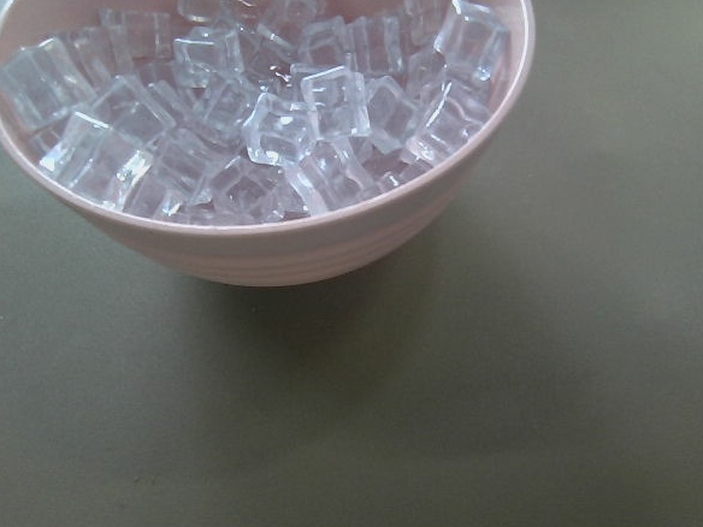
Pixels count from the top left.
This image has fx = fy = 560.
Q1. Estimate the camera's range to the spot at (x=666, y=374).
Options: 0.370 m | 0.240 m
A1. 0.240 m

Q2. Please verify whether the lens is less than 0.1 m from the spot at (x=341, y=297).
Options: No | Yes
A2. No

